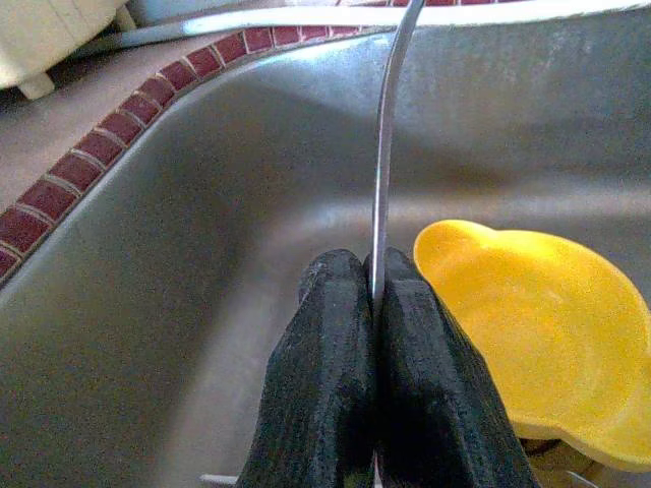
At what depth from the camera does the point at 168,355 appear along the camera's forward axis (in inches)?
9.05

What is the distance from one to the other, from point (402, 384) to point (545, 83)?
9.24 inches

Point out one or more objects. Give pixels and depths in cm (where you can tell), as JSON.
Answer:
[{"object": "spoon", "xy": [385, 141]}, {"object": "sink", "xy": [182, 285], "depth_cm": 24.4}]

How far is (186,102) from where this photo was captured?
0.798 feet

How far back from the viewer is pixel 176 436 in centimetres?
22.4

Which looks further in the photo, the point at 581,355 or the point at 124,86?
the point at 124,86

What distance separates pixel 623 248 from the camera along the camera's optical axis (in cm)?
26.9

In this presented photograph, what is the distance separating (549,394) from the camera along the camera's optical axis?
0.183m

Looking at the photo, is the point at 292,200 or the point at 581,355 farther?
the point at 292,200

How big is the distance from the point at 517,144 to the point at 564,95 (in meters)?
0.039

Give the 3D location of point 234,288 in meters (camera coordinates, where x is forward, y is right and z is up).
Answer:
(0.287, -0.063, -0.035)

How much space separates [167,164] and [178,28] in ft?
0.352

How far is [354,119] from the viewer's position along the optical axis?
271 mm

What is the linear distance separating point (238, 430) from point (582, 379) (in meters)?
0.183

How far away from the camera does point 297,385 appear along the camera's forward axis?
5.7cm

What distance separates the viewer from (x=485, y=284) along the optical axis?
221mm

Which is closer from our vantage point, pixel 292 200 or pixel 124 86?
pixel 124 86

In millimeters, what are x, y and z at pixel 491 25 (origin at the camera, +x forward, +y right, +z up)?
(217, 91, 115)
